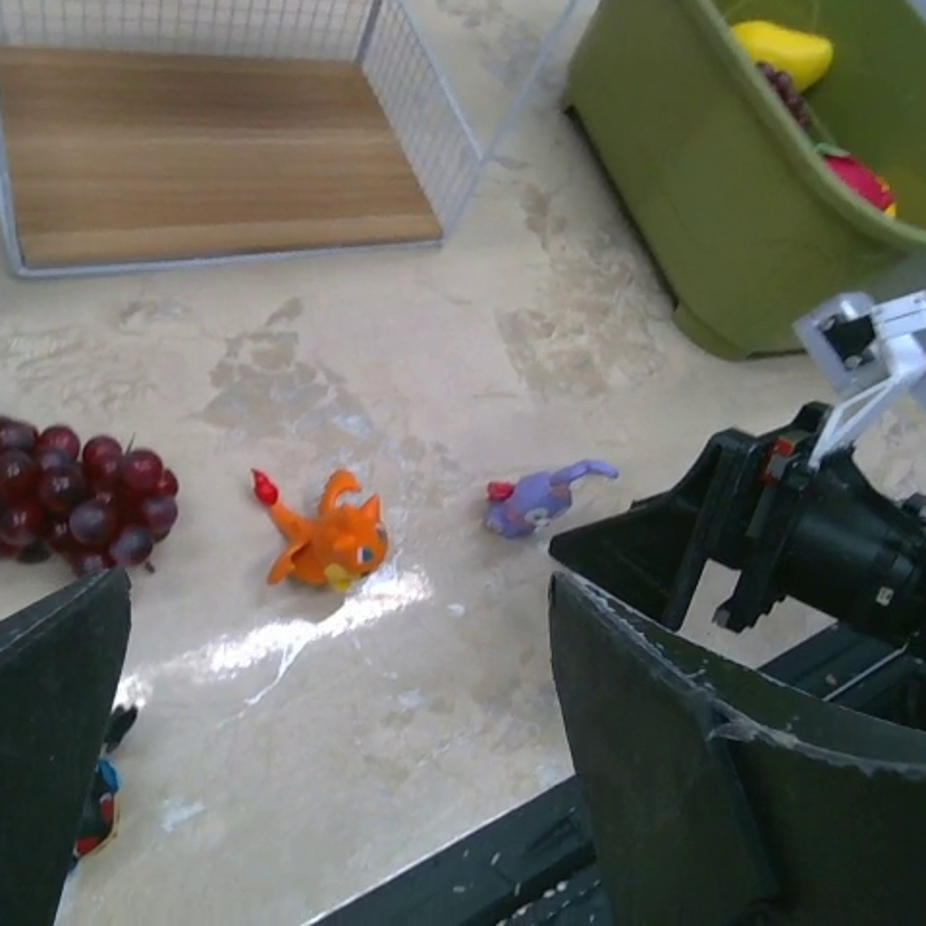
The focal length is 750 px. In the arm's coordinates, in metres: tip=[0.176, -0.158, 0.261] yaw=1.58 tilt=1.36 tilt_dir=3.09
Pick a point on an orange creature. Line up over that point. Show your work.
Orange creature: at (340, 544)
Where the gripper would land: (204, 768)
Offset right in the image ~ 0.050 m
Offset up in the image ~ 0.097 m
Image right, in the arm's axes = (cos(yaw), sin(yaw)) = (cos(1.58), sin(1.58)) = (-0.009, 1.000)
Image up, in the arm's axes = (-sin(yaw), cos(yaw)) = (-1.000, -0.009)
Move = offset right * image right + offset up * image up = 0.050 * (-0.009, 1.000) + 0.097 * (-1.000, -0.009) = (-0.097, 0.049) m
Target = tip + move = (0.176, -0.158) + (-0.097, 0.049) = (0.079, -0.109) m
Distance to move = sqrt((-0.097)**2 + 0.049**2) = 0.109 m
Lined up to begin with (within 0.02 m)? 0.109 >= 0.02, so no
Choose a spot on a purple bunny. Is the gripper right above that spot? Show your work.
Purple bunny: at (529, 502)
Where the gripper would land: (204, 768)
Offset right in the image ~ 0.165 m
Offset up in the image ~ 0.144 m
Image right, in the arm's axes = (cos(yaw), sin(yaw)) = (cos(1.58), sin(1.58)) = (-0.009, 1.000)
Image up, in the arm's axes = (-sin(yaw), cos(yaw)) = (-1.000, -0.009)
Move = offset right * image right + offset up * image up = 0.165 * (-0.009, 1.000) + 0.144 * (-1.000, -0.009) = (-0.145, 0.164) m
Target = tip + move = (0.176, -0.158) + (-0.145, 0.164) = (0.031, 0.006) m
Distance to move = sqrt((-0.145)**2 + 0.164**2) = 0.219 m
Lined up (within 0.02 m)? 0.219 >= 0.02, so no
